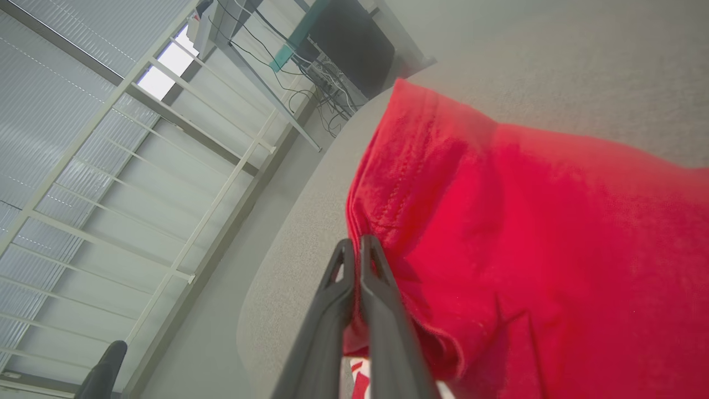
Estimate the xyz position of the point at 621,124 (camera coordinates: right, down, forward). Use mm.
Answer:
(144, -53, 140)

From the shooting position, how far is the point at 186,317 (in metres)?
2.010

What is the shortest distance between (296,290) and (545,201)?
27.0cm

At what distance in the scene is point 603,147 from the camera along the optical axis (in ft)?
0.413

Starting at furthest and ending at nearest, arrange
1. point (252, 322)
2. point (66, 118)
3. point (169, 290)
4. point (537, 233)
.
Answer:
point (169, 290), point (66, 118), point (252, 322), point (537, 233)

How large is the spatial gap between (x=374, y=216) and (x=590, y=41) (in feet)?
0.731

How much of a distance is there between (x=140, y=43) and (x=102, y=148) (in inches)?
28.14

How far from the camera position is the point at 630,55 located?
0.157 m

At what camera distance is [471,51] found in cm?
32.5

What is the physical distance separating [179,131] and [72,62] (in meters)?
0.653

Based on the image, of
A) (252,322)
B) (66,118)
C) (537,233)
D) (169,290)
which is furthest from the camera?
(169,290)

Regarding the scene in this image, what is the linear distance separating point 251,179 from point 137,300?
1.151m

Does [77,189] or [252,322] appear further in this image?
[77,189]

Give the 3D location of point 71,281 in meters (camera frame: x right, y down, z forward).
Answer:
(-1.801, 0.370, 1.680)

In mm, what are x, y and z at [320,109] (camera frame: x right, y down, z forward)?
(-244, -845, 2018)

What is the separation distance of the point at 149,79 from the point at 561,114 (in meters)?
2.266

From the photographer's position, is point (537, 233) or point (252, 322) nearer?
point (537, 233)

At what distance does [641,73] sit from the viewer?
0.146 meters

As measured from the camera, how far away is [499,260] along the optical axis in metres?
0.114

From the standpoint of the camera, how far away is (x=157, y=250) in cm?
185.8

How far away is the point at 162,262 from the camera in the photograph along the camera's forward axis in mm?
1882

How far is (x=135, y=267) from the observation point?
6.007 ft

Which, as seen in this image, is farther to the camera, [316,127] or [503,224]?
[316,127]
